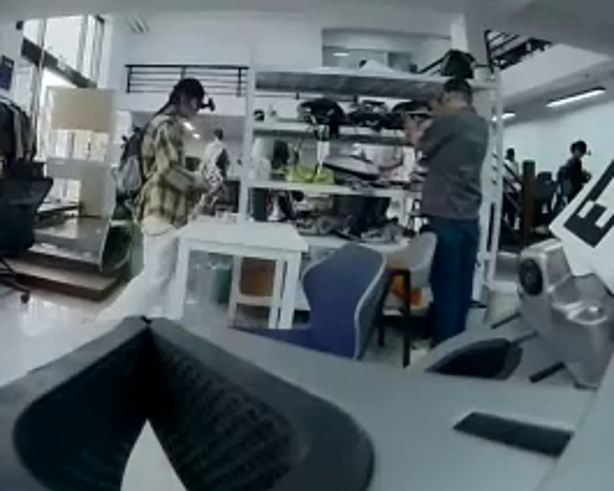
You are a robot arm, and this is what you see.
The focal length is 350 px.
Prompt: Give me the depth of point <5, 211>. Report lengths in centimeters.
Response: That's 185.2 cm.

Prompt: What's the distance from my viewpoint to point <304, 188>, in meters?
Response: Point <304, 188> sits about 2.494 m away.

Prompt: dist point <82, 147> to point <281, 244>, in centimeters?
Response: 389.7 cm or so.

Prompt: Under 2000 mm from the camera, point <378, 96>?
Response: no

